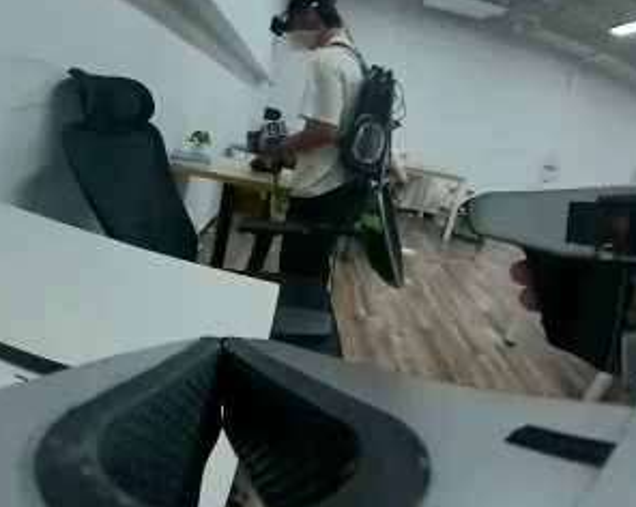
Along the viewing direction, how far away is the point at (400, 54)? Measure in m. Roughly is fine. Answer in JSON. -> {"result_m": 3.87}
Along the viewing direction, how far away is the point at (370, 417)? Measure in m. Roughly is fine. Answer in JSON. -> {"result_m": 0.07}
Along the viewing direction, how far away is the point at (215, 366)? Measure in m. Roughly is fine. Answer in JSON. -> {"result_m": 0.11}
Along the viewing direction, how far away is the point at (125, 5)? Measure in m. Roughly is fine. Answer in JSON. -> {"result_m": 0.70}
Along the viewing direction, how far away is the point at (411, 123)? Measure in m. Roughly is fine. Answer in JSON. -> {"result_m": 4.20}
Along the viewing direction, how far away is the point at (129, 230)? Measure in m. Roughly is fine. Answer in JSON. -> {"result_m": 0.68}
